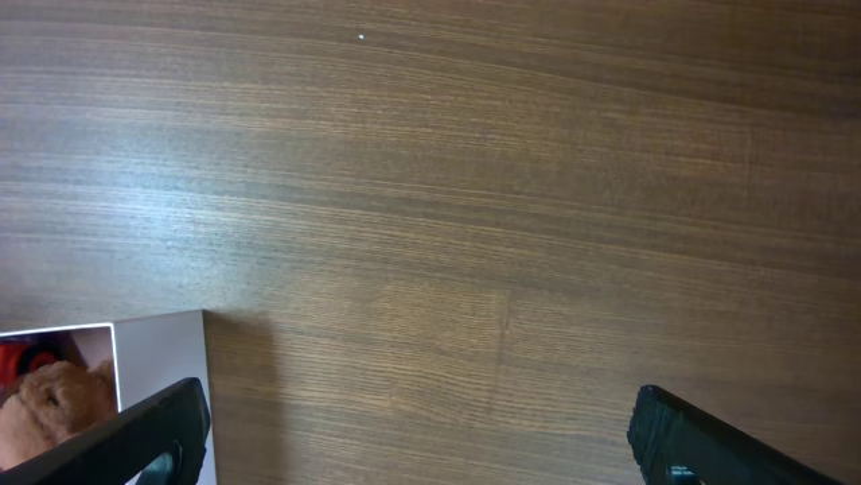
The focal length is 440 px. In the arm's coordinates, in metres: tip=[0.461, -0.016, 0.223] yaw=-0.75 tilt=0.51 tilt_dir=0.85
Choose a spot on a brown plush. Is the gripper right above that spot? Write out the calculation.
Brown plush: pixel (61, 399)
Where the gripper would land: (433, 312)
Gap right in the picture ≈ -0.206 m
Gap up in the picture ≈ -0.043 m
Picture right, in the arm's axes = (cos(yaw), sin(yaw)) = (cos(-0.75), sin(-0.75)) = (0.732, -0.682)
Picture up, in the arm's axes = (-sin(yaw), cos(yaw)) = (0.682, 0.732)
Move = gap right × picture right + gap up × picture up = -0.206 × (0.732, -0.682) + (-0.043) × (0.682, 0.732) = (-0.180, 0.109) m
Target = tip + move = (0.461, -0.016) + (-0.180, 0.109) = (0.281, 0.093) m
Length of the move = √((-0.180)² + 0.109²) = 0.210 m
Lined up (within 0.02 m)? 0.210 ≥ 0.02, so no
